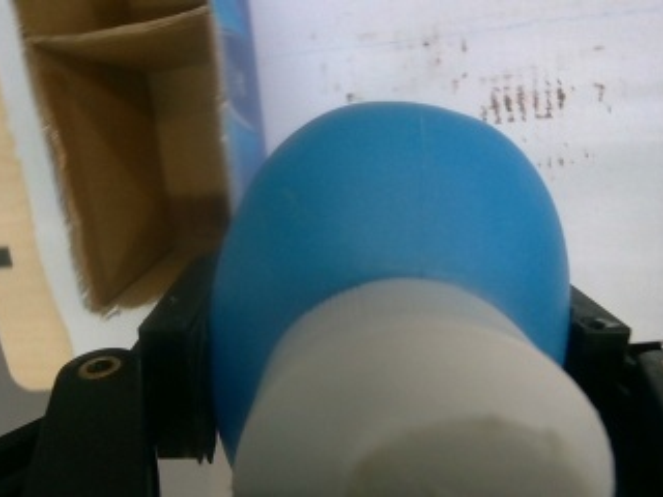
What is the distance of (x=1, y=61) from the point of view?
38.1 cm

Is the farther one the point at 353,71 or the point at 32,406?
the point at 32,406

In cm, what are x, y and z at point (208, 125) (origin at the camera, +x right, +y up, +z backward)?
(-10.8, 10.8, -38.8)

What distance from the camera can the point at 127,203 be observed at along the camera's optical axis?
0.318m

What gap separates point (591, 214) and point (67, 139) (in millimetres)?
422

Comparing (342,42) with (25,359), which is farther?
(25,359)

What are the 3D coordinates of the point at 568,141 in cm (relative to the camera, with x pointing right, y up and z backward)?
(20.8, 9.4, -40.0)

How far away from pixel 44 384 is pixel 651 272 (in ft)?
2.047

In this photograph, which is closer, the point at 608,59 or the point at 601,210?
the point at 608,59

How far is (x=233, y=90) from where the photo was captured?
0.833 feet

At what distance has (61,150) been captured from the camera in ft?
0.794

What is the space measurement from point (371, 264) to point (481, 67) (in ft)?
1.185

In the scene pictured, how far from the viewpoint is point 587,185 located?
410 mm

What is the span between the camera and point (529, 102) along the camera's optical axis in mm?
391

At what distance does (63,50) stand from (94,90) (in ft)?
0.142

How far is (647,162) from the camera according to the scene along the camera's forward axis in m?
0.406

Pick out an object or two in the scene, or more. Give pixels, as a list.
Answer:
- white cap (425,404)

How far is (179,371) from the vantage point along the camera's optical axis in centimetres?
8.4
